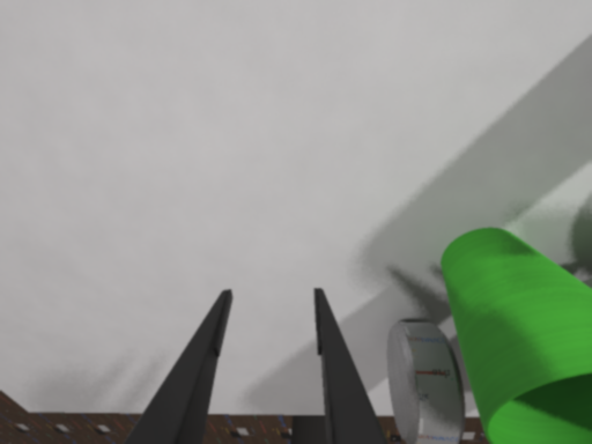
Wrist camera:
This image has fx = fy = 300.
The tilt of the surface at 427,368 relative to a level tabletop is 70°.
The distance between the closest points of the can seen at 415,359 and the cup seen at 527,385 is 2 centimetres.
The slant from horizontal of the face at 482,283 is 82°.
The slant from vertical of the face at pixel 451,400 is 46°.
